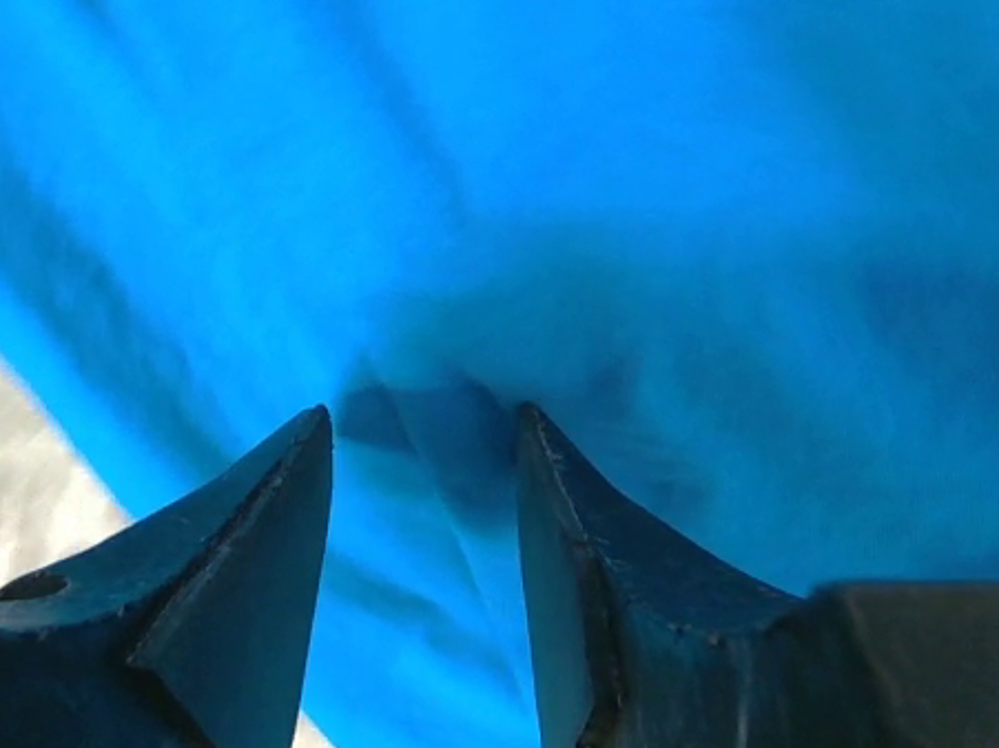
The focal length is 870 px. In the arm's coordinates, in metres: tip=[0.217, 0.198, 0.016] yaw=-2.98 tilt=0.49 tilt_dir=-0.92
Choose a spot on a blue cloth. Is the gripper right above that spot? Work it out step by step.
Blue cloth: pixel (707, 129)
Where the gripper would land: (431, 413)
Error right in the image ~ 0.041 m
Error up in the image ~ 0.052 m
Image right, in the arm's axes = (cos(yaw), sin(yaw)) = (cos(-2.98), sin(-2.98)) = (-0.987, -0.161)
Image up, in the arm's axes = (-sin(yaw), cos(yaw)) = (0.161, -0.987)
Move = error right * image right + error up * image up = 0.041 * (-0.987, -0.161) + 0.052 * (0.161, -0.987) = (-0.032, -0.058) m
Target = tip + move = (0.217, 0.198) + (-0.032, -0.058) = (0.185, 0.140) m
Length of the move = sqrt((-0.032)**2 + (-0.058)**2) = 0.066 m
Lined up (within 0.02 m)? 0.066 >= 0.02, so no
